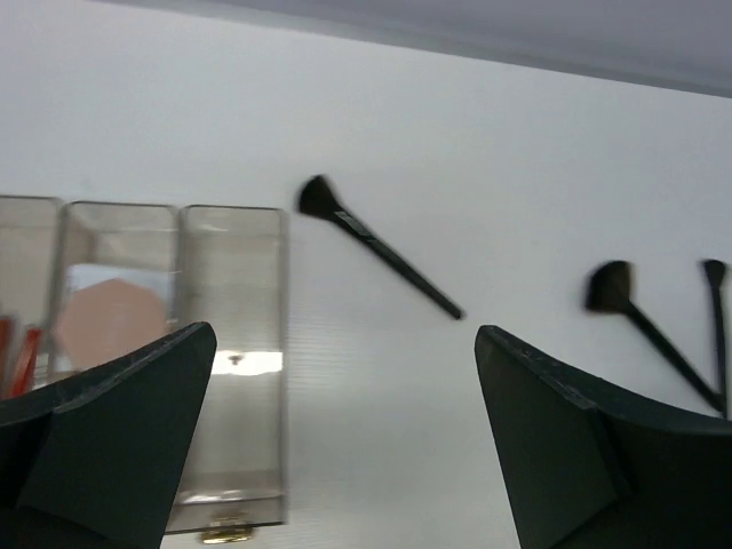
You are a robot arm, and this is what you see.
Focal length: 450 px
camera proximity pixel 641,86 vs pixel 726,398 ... pixel 726,398
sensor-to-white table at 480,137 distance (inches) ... 19
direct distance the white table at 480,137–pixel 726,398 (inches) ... 15
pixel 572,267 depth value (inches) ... 18
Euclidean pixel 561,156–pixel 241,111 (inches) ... 13
